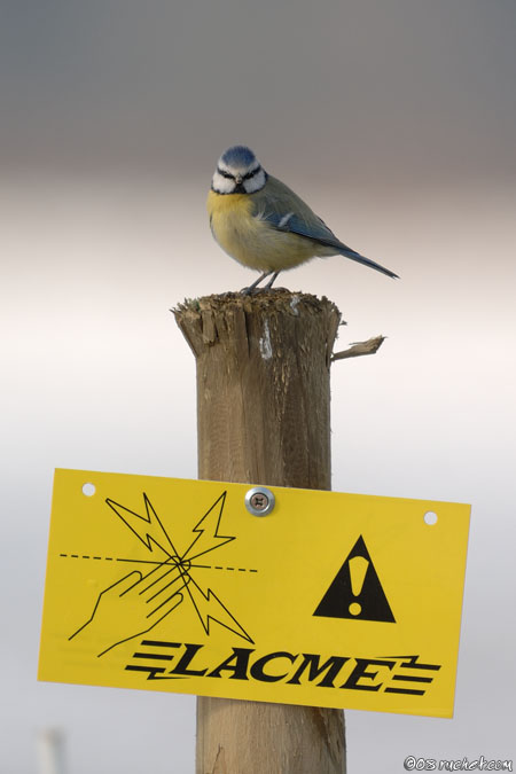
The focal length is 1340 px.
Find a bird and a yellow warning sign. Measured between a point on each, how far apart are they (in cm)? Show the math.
Bird: pixel (266, 221), depth ~ 74.8 cm
Yellow warning sign: pixel (252, 591), depth ~ 54.7 cm
Gap in the image plane ~ 17.6 cm
Depth gap = 74.8 - 54.7 = 20.1 cm
Total distance = sqrt(gap in the image plane**2 + depth gap**2) = sqrt(17.6**2 + 20.1**2) = 26.7 cm
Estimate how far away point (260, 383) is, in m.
0.548
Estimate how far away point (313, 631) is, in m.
0.550
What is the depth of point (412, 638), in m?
0.549
